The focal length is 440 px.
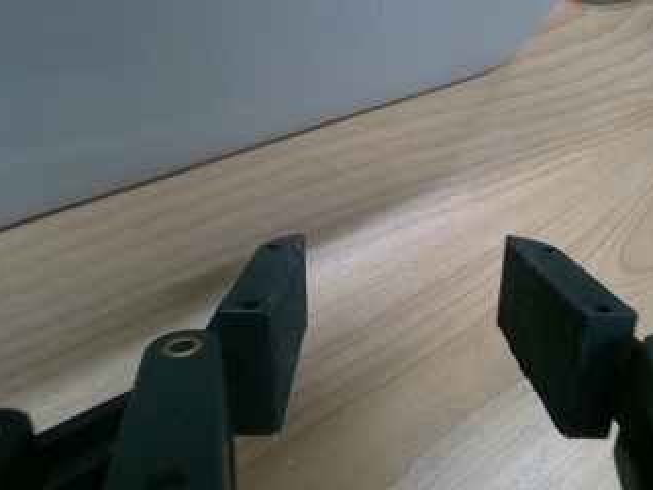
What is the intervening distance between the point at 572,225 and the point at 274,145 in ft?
0.372

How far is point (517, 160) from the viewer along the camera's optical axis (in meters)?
0.170

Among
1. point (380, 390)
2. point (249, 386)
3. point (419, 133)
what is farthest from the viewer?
point (419, 133)

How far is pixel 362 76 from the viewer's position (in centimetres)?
13.9

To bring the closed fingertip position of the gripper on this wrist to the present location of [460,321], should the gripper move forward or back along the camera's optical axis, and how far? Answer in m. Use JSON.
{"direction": "forward", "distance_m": 0.022}

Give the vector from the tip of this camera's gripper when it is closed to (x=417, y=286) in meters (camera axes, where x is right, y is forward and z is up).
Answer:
(0.010, 0.025, -0.006)

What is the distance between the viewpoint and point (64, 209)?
128mm

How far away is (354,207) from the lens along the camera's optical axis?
0.479ft

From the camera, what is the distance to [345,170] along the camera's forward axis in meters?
0.152

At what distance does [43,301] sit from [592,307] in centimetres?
12.4

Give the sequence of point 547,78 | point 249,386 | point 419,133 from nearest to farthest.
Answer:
1. point 249,386
2. point 419,133
3. point 547,78

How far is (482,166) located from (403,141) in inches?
1.27

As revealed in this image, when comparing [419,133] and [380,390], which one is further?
[419,133]

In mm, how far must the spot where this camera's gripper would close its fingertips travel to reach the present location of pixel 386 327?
24

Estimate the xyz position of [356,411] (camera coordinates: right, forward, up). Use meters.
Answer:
(0.008, 0.118, -0.044)

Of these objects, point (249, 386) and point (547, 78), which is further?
point (547, 78)

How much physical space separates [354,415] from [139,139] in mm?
90

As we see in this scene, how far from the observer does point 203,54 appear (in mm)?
99

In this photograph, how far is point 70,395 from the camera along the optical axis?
0.109m

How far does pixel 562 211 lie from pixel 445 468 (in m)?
0.104

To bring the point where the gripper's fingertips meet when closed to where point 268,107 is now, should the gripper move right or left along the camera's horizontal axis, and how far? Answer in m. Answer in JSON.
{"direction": "left", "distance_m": 0.035}

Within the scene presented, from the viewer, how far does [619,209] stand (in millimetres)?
168

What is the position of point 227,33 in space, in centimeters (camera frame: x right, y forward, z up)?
(-2.1, 9.7, 4.6)

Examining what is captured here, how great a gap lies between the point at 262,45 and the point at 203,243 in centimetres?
5.7

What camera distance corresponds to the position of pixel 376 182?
0.498 feet

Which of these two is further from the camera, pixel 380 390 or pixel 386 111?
pixel 386 111

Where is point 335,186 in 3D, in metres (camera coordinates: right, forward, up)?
(0.003, 0.148, 0.019)
